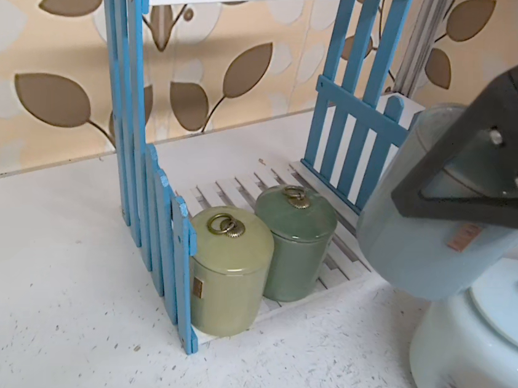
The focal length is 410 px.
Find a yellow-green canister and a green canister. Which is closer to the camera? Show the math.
Yellow-green canister: at (231, 275), depth ~ 33.7 cm
Green canister: at (294, 243), depth ~ 37.5 cm
Comparison: 33.7 < 37.5
Closer to the camera: yellow-green canister
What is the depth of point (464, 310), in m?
0.323
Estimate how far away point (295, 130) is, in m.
0.745
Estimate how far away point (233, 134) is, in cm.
71.3
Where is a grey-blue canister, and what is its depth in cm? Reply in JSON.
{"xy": [429, 256], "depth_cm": 24.3}
